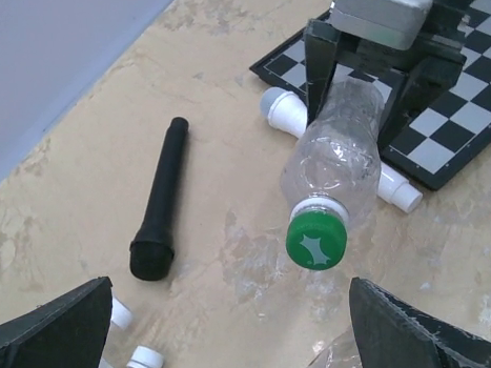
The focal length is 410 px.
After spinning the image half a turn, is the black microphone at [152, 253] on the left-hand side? no
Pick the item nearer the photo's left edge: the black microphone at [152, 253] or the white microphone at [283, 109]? the black microphone
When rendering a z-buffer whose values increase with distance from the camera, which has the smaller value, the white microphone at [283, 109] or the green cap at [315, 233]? the green cap
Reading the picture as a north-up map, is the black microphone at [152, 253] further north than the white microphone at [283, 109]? no
